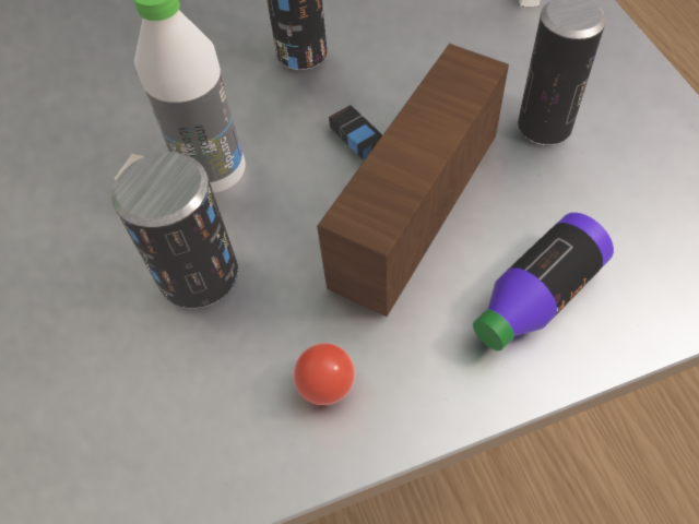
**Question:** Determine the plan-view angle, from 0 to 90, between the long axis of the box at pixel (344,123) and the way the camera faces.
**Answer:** 32 deg

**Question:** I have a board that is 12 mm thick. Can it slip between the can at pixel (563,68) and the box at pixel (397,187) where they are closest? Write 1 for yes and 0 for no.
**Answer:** 1

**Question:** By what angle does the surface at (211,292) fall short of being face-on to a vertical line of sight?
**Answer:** 90 deg

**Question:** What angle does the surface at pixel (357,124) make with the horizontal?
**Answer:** 0 deg

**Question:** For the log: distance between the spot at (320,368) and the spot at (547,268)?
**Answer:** 187 mm

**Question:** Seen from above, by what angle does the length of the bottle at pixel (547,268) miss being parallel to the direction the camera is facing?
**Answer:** 51 deg

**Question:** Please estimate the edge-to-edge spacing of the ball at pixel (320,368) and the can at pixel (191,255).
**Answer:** 93 mm

